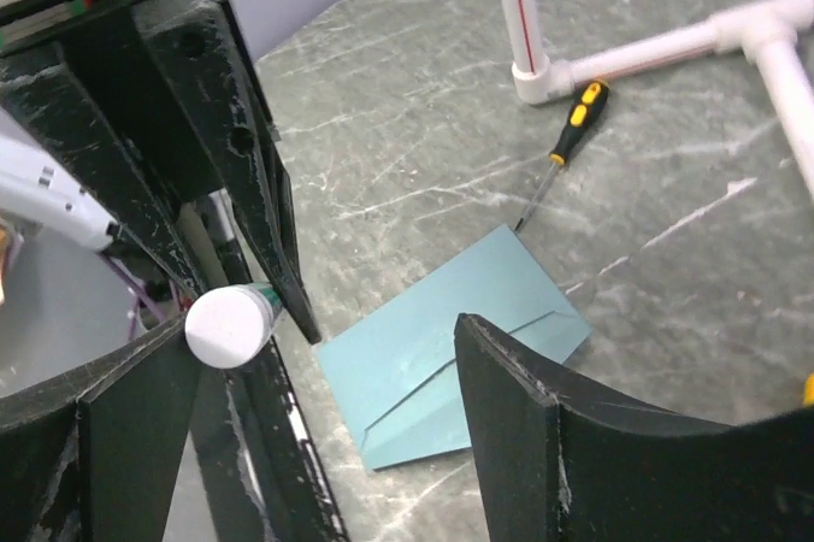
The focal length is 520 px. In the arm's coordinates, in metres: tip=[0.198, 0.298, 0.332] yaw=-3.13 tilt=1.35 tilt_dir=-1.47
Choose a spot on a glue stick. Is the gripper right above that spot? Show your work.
Glue stick: pixel (235, 314)
Where the gripper would land: (505, 448)
Error right in the picture ≈ -0.014 m
Error up in the picture ≈ -0.005 m, ignoring height (the point only appears above the landing spot because of the viewpoint)
Picture right, in the arm's axes = (cos(yaw), sin(yaw)) = (cos(-3.13), sin(-3.13)) = (-1.000, -0.012)
Picture up, in the arm's axes = (-sin(yaw), cos(yaw)) = (0.012, -1.000)
Move = error right × picture right + error up × picture up = -0.014 × (-1.000, -0.012) + (-0.005) × (0.012, -1.000) = (0.014, 0.005) m
New position = tip + move = (0.198, 0.298) + (0.014, 0.005) = (0.212, 0.303) m
Length of the move = √(0.014² + 0.005²) = 0.015 m
Lined up (within 0.02 m)? 0.015 < 0.02, so yes
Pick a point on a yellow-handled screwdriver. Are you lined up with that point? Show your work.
Yellow-handled screwdriver: pixel (589, 102)
Where the gripper would land: (505, 448)
Error right in the picture ≈ 0.116 m
Error up in the picture ≈ 0.286 m
Picture right, in the arm's axes = (cos(yaw), sin(yaw)) = (cos(-3.13), sin(-3.13)) = (-1.000, -0.012)
Picture up, in the arm's axes = (-sin(yaw), cos(yaw)) = (0.012, -1.000)
Move = error right × picture right + error up × picture up = 0.116 × (-1.000, -0.012) + 0.286 × (0.012, -1.000) = (-0.113, -0.287) m
New position = tip + move = (0.198, 0.298) + (-0.113, -0.287) = (0.085, 0.011) m
Length of the move = √((-0.113)² + (-0.287)²) = 0.308 m
Lined up (within 0.02 m)? 0.308 ≥ 0.02, so no
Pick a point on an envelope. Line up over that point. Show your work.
Envelope: pixel (387, 363)
Where the gripper would land: (505, 448)
Error right in the picture ≈ -0.096 m
Error up in the picture ≈ 0.078 m
Picture right, in the arm's axes = (cos(yaw), sin(yaw)) = (cos(-3.13), sin(-3.13)) = (-1.000, -0.012)
Picture up, in the arm's axes = (-sin(yaw), cos(yaw)) = (0.012, -1.000)
Move = error right × picture right + error up × picture up = -0.096 × (-1.000, -0.012) + 0.078 × (0.012, -1.000) = (0.097, -0.077) m
New position = tip + move = (0.198, 0.298) + (0.097, -0.077) = (0.295, 0.221) m
Length of the move = √(0.097² + (-0.077)²) = 0.124 m
Lined up to begin with (within 0.02 m)? 0.124 ≥ 0.02, so no
